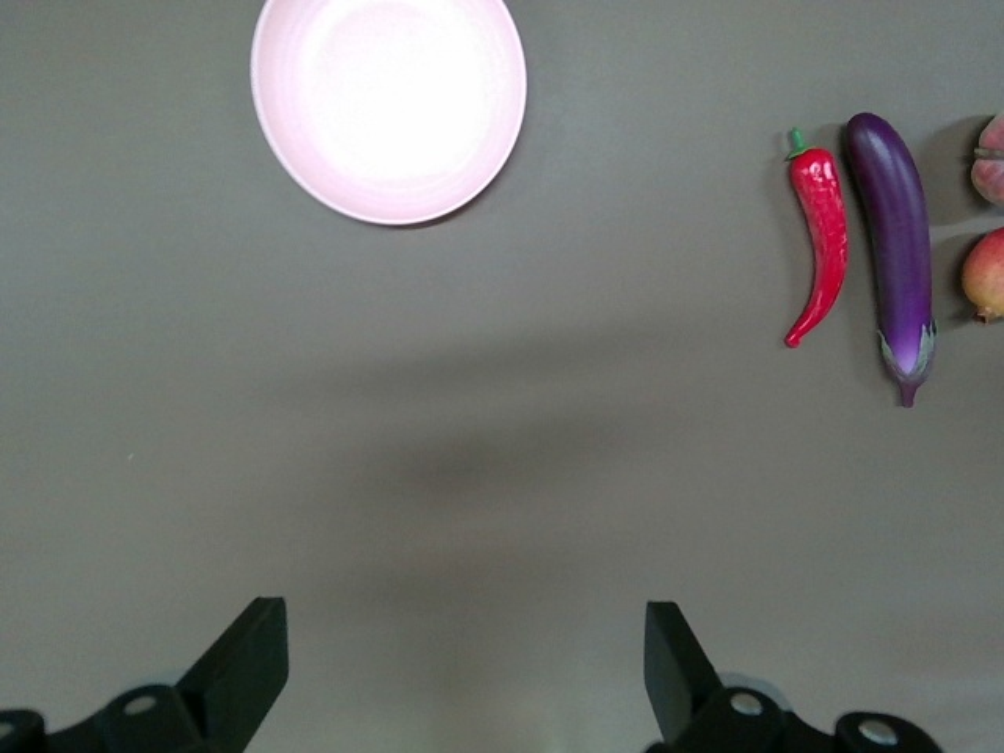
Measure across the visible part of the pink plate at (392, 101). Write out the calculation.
Actual size: about 19.4 cm
Edge pixels: (258, 112), (523, 112)
Size in the image = 523 - 258 = 265 px
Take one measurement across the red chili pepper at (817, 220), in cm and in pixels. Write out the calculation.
Actual size: about 14.2 cm
Edge pixels: (816, 325), (819, 148)
Size in the image = sqrt((819 - 816)^2 + (325 - 148)^2) = 177 px
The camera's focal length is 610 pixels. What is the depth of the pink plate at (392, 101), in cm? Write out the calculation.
Depth = focal length * actual size / size in the image = 610 * 19.4 / 265 = 44.7 cm
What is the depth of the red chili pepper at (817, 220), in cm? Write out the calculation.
Depth = focal length * actual size / size in the image = 610 * 14.2 / 177 = 48.9 cm
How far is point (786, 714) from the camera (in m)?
0.103
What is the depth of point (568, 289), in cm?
50.6
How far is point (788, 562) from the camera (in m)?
0.577
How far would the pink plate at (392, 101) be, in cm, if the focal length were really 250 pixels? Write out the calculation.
Depth = focal length * actual size / size in the image = 250 * 19.4 / 265 = 18.3 cm
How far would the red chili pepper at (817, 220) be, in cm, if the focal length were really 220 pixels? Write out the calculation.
Depth = focal length * actual size / size in the image = 220 * 14.2 / 177 = 17.6 cm
